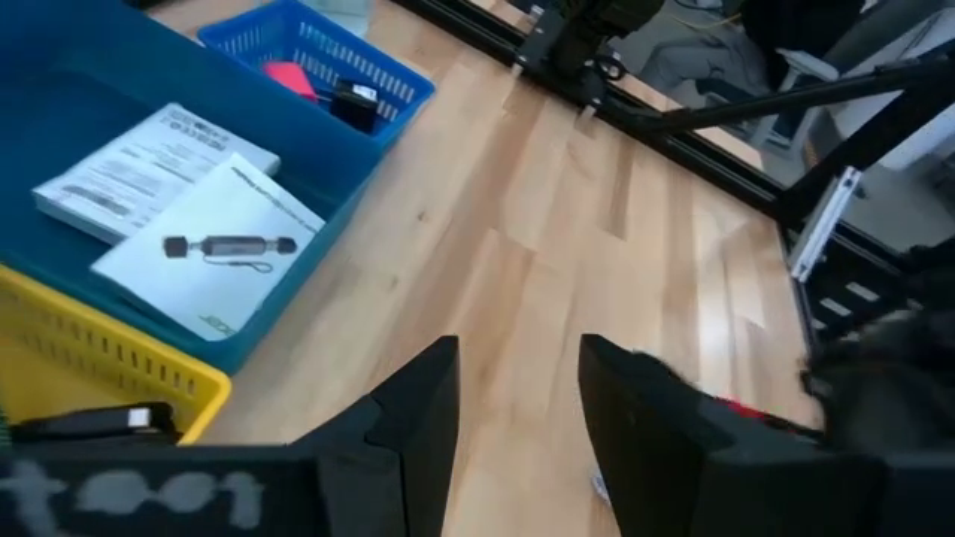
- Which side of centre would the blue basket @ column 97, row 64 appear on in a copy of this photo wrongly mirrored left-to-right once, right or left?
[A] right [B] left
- [A]
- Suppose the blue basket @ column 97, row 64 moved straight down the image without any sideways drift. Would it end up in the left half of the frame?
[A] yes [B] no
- [A]
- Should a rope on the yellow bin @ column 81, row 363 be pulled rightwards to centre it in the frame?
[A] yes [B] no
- [A]
